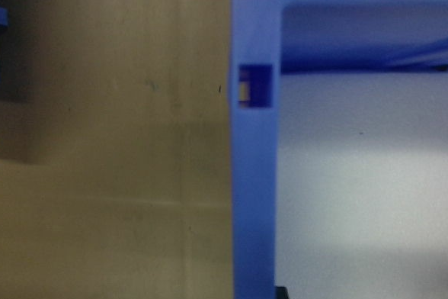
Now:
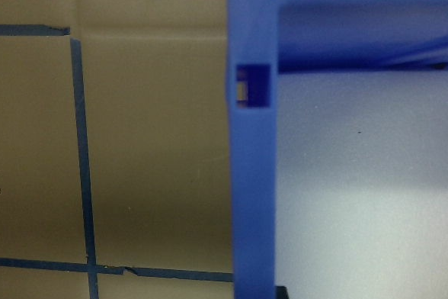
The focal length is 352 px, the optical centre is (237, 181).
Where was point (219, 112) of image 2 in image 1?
[92, 266]
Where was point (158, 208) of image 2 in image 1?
out of view
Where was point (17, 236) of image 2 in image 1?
out of view
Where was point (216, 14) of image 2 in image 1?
[81, 189]
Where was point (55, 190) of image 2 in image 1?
out of view
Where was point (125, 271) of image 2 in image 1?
out of view
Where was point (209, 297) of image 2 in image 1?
out of view
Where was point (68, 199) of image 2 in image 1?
out of view
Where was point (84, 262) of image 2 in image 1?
out of view
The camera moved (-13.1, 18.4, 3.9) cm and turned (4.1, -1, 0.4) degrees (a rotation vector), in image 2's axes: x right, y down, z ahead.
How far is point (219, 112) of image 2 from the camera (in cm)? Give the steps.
In image 1: (92, 266)
Lens distortion: small
With the camera's turn undone = (92, 266) rotated by (-4.1, 1, -0.4) degrees = (97, 293)
Disparity in y = 293 − 112 = 181 px
Pixels from centre = 293 − 181 = 112 px
Depth = (focal length × move down − pixels from centre × move ahead) ÷ disparity = (352 × 18.4 − 112 × 3.9) ÷ 181 = (6476.8 − 436.8) ÷ 181 = 6040 ÷ 181 = 33.4 cm
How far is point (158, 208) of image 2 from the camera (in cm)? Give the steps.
In image 1: out of view, so can't triangulate
Depth ≈ 35.9 cm
